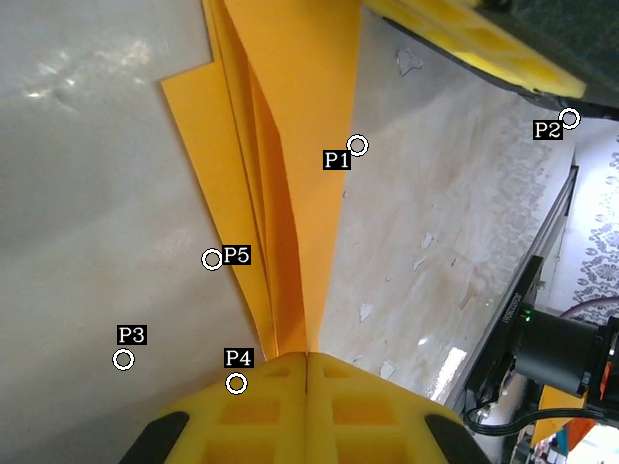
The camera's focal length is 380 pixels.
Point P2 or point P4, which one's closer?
Point P4.
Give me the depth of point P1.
Roughly 10.1 centimetres.
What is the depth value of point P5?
Roughly 7.3 centimetres.
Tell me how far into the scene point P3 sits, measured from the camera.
Roughly 6.3 centimetres.
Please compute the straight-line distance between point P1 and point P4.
Roughly 6.5 centimetres.
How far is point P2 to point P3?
Roughly 45.8 centimetres.
